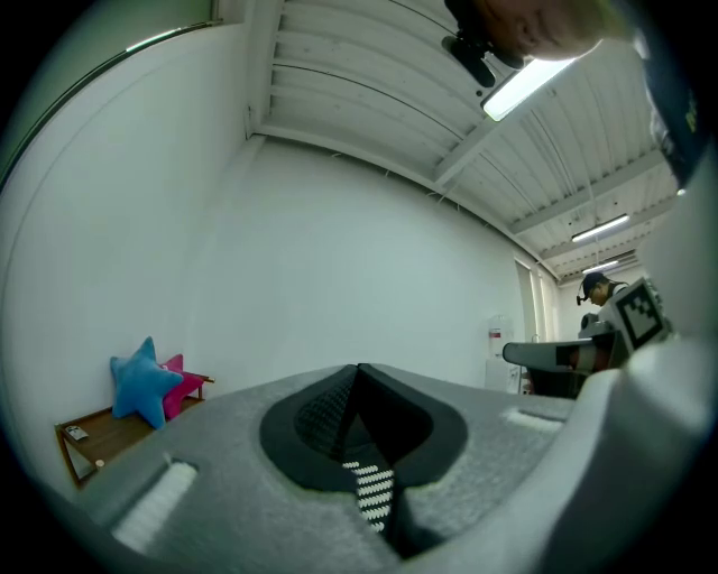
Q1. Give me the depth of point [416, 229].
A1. 170.9 cm.

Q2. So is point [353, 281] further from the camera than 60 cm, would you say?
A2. Yes.

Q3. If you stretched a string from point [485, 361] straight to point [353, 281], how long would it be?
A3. 174.6 cm.

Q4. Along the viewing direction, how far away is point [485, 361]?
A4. 156.9 cm.

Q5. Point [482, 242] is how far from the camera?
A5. 220.3 cm.

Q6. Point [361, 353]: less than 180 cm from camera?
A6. Yes.

